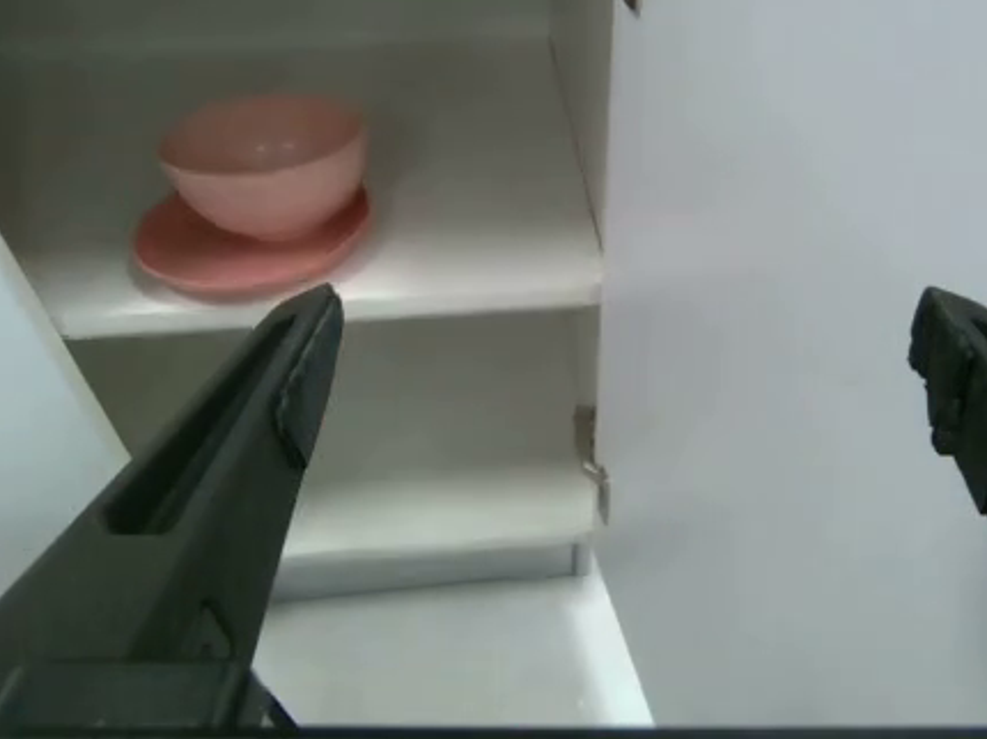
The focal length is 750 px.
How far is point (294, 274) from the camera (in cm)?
49.8
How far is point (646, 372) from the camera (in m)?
0.454
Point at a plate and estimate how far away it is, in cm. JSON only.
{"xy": [228, 251], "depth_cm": 51.3}
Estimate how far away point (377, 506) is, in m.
0.700
